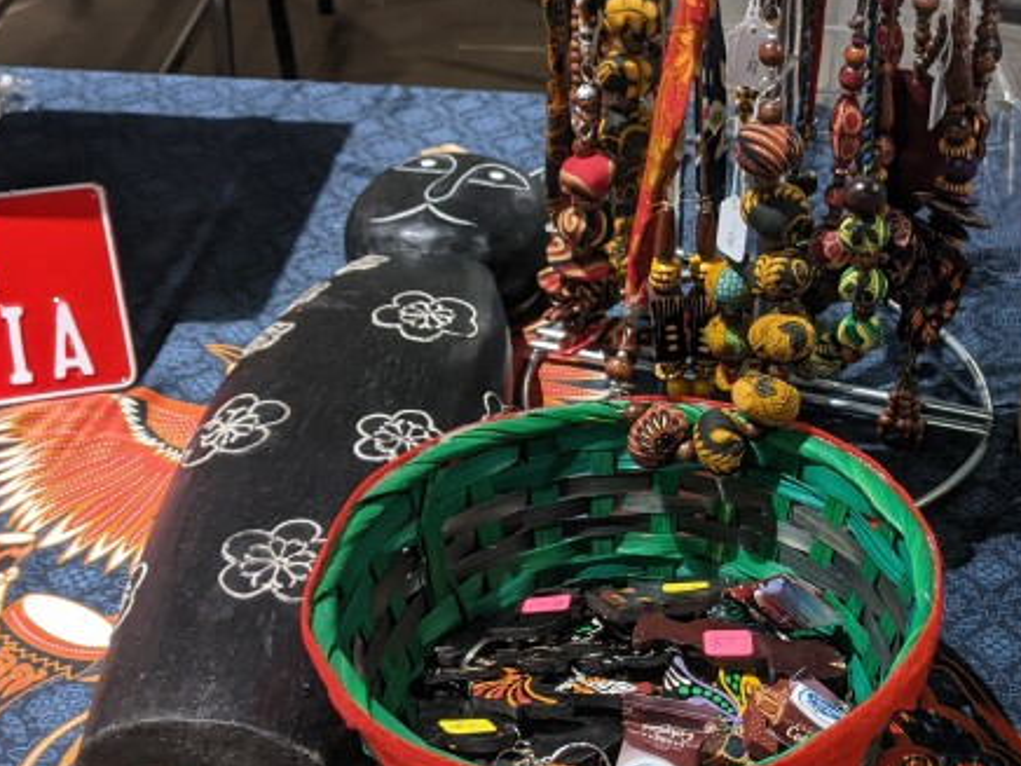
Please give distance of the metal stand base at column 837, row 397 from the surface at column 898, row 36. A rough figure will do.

around 22 cm

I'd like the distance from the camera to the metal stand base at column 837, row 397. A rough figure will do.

around 114 cm

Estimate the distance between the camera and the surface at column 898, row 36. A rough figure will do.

around 100 cm

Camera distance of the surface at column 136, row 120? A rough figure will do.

around 140 cm

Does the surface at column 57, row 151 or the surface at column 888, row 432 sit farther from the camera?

the surface at column 57, row 151

